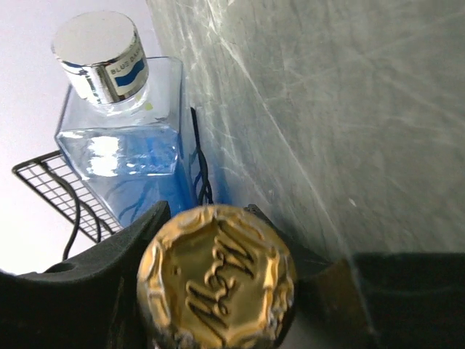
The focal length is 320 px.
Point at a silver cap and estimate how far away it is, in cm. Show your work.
Pixel: (98, 51)
Endpoints: (68, 76), (138, 36)
Size in the image = √((138 - 68)² + (76 - 36)²) = 81 px
Physical size ≈ 3.3 cm
Distance from the camera = focal length × physical size / size in the image = 320 × 3.3 / 81 = 13.0 cm
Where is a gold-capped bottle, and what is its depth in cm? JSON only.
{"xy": [218, 272], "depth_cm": 7.0}
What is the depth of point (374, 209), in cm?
7.0
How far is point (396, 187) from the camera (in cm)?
6.1
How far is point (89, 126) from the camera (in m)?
0.149
